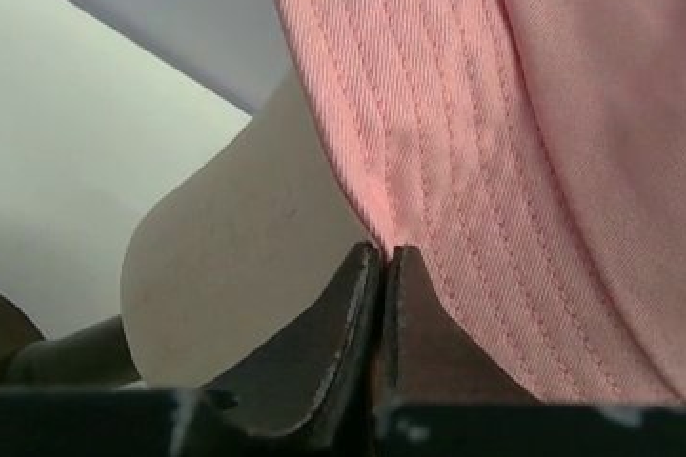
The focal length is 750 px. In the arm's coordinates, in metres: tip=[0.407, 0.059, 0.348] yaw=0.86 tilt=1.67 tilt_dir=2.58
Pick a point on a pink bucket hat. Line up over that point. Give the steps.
Pink bucket hat: at (656, 58)
Spot straight below the gripper: (392, 256)
Offset right in the image ≈ 0.003 m
Offset up in the image ≈ 0.027 m
Image right, in the arm's axes = (cos(yaw), sin(yaw)) = (cos(0.86), sin(0.86)) = (0.652, 0.758)
Image up, in the arm's axes = (-sin(yaw), cos(yaw)) = (-0.758, 0.652)
Move = offset right × image right + offset up × image up = 0.003 × (0.652, 0.758) + 0.027 × (-0.758, 0.652) = (-0.019, 0.020) m
Target = tip + move = (0.407, 0.059) + (-0.019, 0.020) = (0.388, 0.079) m
Length of the move = √((-0.019)² + 0.020²) = 0.028 m
Lined up already (within 0.02 m)? 0.028 ≥ 0.02, so no
